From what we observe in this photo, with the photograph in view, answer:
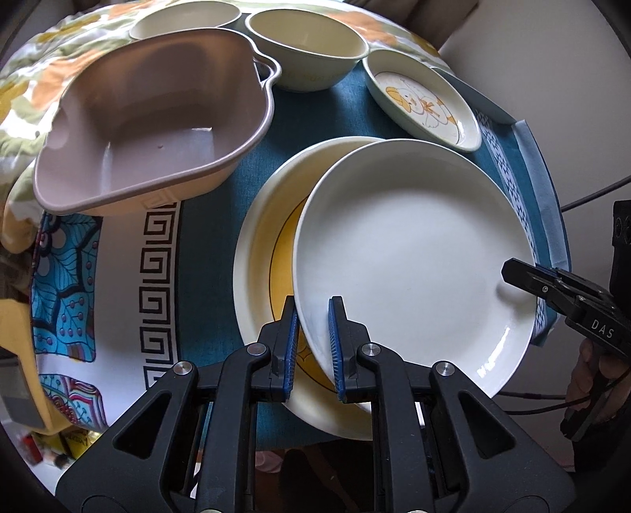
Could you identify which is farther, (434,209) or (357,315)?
(434,209)

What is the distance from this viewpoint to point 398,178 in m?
0.151

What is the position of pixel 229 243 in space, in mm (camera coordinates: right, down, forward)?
(-52, 1, 139)

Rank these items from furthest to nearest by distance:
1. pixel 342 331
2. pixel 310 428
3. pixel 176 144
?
pixel 176 144 → pixel 310 428 → pixel 342 331

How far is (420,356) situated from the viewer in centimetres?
12.2

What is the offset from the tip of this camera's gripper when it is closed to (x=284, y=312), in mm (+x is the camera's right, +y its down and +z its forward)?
(-13, -5, -32)

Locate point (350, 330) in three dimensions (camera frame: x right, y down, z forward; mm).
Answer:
(13, 34, 88)

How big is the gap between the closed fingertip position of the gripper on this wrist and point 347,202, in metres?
0.060

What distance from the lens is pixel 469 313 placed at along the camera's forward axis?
138 millimetres

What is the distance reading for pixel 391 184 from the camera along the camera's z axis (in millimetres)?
149

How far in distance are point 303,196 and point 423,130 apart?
5.69 inches

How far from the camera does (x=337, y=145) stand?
5.57 inches

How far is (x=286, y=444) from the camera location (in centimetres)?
10.9

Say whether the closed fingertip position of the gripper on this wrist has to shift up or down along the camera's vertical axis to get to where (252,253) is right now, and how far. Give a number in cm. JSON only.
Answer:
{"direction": "up", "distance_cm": 2.9}

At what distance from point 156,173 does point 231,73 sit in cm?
8.8

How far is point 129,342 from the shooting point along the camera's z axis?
0.102 meters

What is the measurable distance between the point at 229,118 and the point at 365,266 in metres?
0.132

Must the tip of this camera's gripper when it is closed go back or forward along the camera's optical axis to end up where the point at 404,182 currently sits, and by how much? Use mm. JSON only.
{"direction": "forward", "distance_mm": 22}

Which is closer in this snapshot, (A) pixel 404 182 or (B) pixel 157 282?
(B) pixel 157 282

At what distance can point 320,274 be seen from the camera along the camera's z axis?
0.395ft

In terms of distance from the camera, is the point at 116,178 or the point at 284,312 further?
the point at 116,178

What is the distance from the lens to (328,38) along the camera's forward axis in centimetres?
18.4

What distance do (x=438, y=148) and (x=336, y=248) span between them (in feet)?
0.349

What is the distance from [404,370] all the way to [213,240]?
121 mm

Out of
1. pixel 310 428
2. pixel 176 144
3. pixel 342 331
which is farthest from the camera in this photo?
pixel 176 144

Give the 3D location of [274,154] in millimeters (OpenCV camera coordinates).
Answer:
(-30, -62, 166)

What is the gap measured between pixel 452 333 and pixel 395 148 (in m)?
0.125
